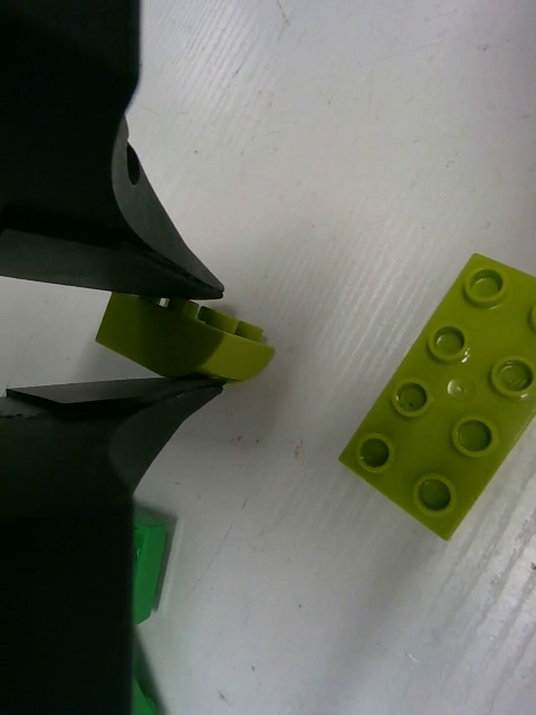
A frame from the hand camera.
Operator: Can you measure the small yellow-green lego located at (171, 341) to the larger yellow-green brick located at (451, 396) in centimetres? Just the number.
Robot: 7.7
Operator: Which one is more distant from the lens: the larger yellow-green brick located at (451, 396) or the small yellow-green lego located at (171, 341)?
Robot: small yellow-green lego
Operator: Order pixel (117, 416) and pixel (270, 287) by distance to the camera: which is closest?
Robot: pixel (117, 416)
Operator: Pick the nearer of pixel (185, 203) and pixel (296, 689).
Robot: pixel (296, 689)
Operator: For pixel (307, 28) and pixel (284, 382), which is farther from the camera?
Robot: pixel (307, 28)
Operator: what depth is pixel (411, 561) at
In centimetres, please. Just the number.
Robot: 11.6
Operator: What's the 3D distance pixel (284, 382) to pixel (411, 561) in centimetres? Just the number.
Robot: 6.3
